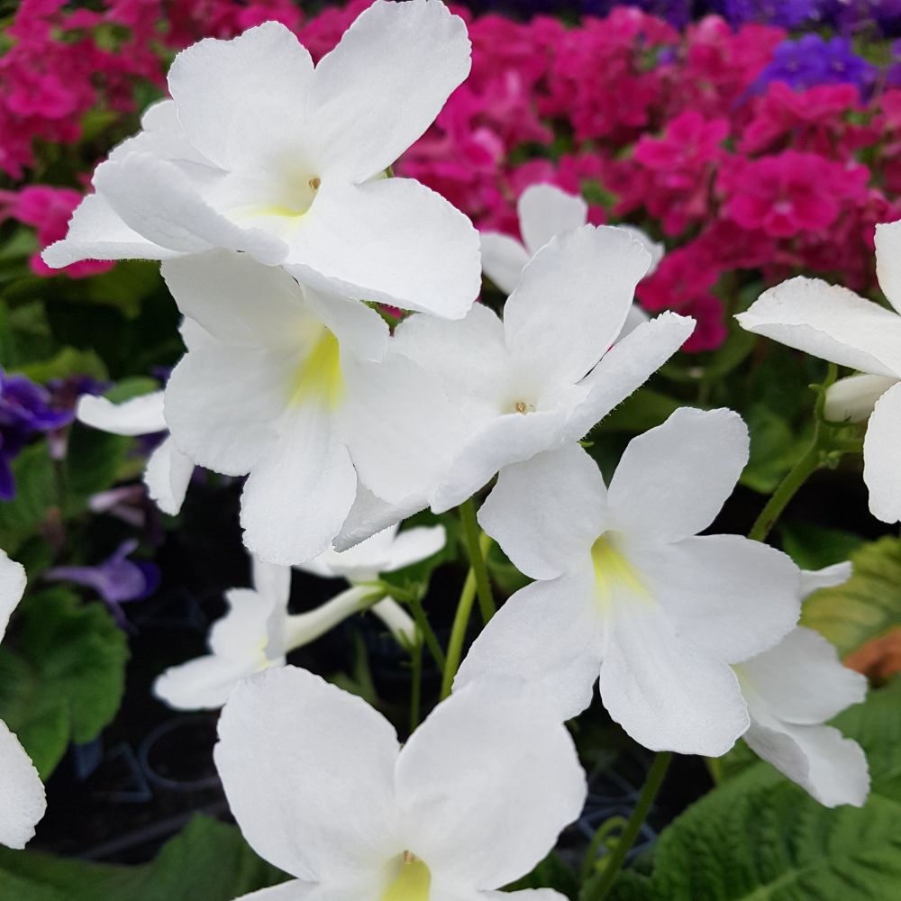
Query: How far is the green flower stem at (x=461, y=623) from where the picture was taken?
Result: 19.3 cm.
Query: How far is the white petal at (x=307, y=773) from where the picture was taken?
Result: 14.2 cm.
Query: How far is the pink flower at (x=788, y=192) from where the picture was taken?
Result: 30.6 cm.
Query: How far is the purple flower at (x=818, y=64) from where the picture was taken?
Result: 38.7 cm.
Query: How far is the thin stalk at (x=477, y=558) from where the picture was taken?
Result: 17.2 cm.
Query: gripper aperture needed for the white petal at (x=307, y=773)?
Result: 1.7 cm.
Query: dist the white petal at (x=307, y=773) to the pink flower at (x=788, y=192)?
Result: 20.0 cm.
